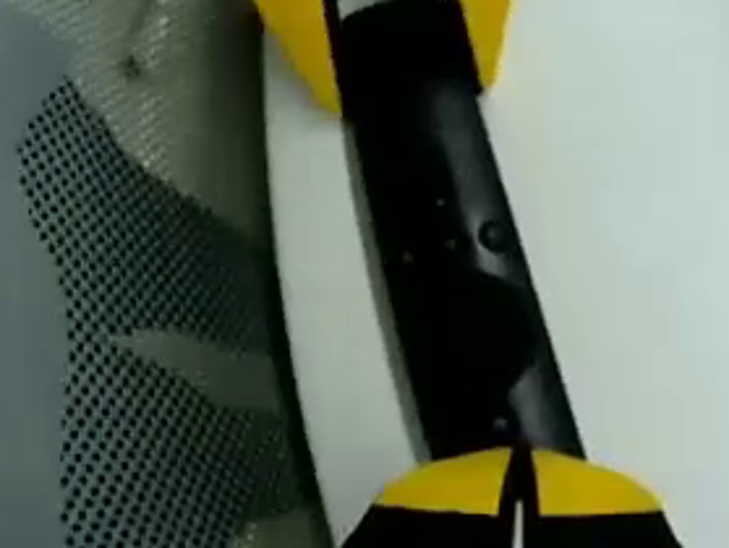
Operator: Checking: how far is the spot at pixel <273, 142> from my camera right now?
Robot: Approximately 17.9 cm
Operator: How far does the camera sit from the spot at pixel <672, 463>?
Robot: Approximately 13.2 cm
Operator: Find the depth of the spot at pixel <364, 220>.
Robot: Approximately 16.6 cm
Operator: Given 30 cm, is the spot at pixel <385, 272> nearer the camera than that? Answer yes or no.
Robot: Yes
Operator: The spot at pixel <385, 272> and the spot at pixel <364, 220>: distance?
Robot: Approximately 2.1 cm
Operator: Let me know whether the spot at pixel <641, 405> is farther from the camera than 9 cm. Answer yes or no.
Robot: Yes
